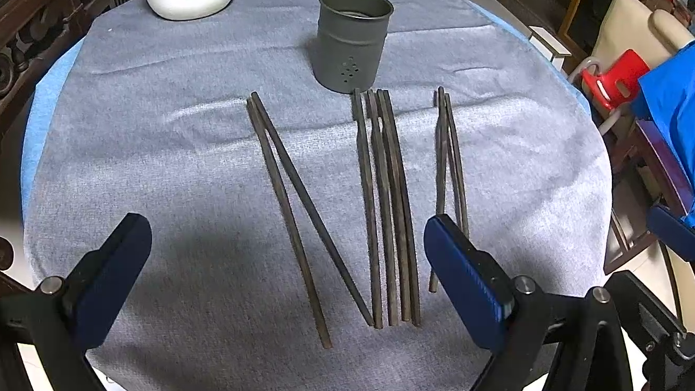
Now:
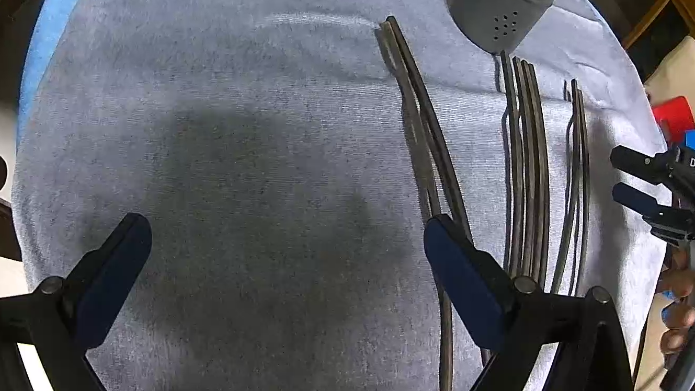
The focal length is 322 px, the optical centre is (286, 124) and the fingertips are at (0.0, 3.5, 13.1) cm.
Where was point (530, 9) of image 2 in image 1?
[366, 50]
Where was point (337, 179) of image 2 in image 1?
[220, 206]
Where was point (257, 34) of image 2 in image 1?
[167, 126]
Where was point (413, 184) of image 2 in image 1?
[275, 200]
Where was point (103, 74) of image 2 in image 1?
[75, 166]
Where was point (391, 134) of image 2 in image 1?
[255, 171]
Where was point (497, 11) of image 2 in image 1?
[338, 62]
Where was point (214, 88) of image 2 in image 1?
[141, 164]
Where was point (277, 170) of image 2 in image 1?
[182, 207]
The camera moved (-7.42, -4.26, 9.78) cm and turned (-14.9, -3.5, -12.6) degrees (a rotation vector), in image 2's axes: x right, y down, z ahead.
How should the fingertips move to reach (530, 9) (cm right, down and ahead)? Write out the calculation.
In image 1: (366, 50)
Lens distortion: too large to triangulate
Depth: about 19.0 cm
Right of the camera: about 19.5 cm
Down from the camera: about -9.2 cm
Offset = (right, down, depth) - fingertips = (19.5, -9.2, 19.0) - (0.0, 3.5, 13.1) = (19.5, -12.7, 5.9) cm
Between the fingers? no
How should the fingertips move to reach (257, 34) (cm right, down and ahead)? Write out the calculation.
In image 1: (167, 126)
Lens distortion: too large to triangulate
Depth: about 21.4 cm
Right of the camera: about -2.0 cm
Down from the camera: about -6.2 cm
Offset = (right, down, depth) - fingertips = (-2.0, -6.2, 21.4) - (0.0, 3.5, 13.1) = (-2.0, -9.7, 8.3) cm
Between the fingers? no
